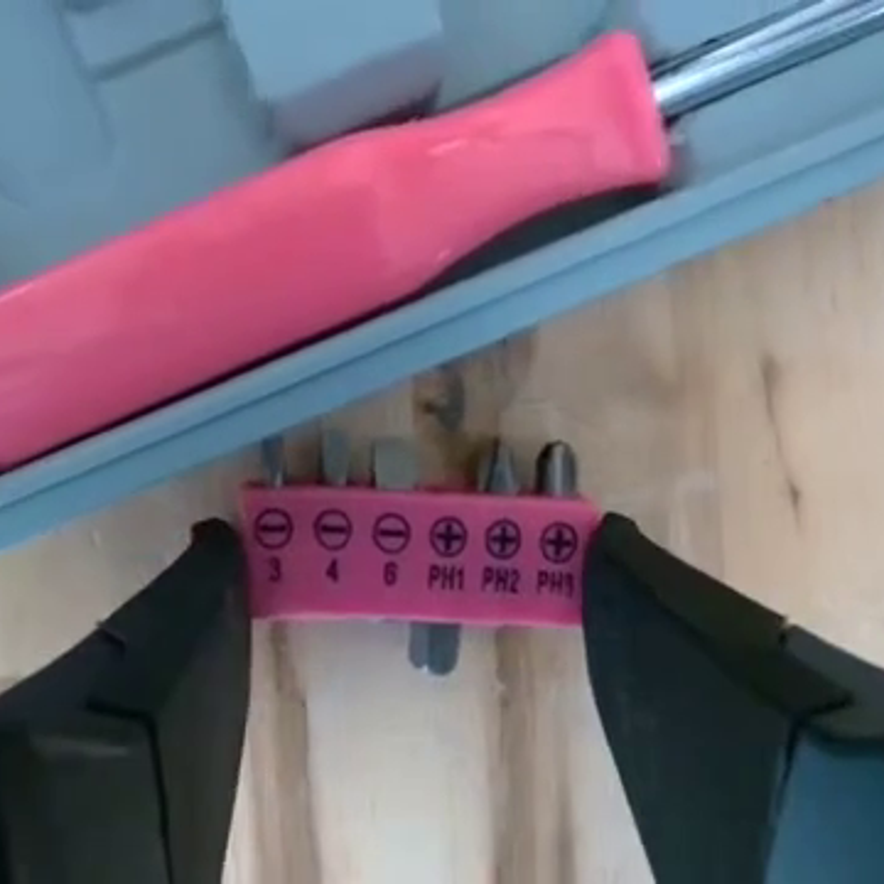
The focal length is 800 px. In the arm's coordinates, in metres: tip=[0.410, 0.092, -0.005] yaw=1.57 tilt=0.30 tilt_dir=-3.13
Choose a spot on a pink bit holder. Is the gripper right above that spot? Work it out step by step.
Pink bit holder: at (364, 553)
Going straight down, the gripper lands at: (422, 579)
Gap right in the image ≈ -0.008 m
Gap up in the image ≈ 0.004 m
Image right, in the arm's axes = (cos(yaw), sin(yaw)) = (cos(1.57), sin(1.57)) = (0.001, 1.000)
Image up, in the arm's axes = (-sin(yaw), cos(yaw)) = (-1.000, 0.001)
Move = gap right × image right + gap up × image up = -0.008 × (0.001, 1.000) + 0.004 × (-1.000, 0.001) = (-0.004, -0.008) m
New position = tip + move = (0.410, 0.092) + (-0.004, -0.008) = (0.406, 0.084) m
Distance to move = √((-0.004)² + (-0.008)²) = 0.009 m
Lined up (within 0.02 m)? 0.009 < 0.02, so yes
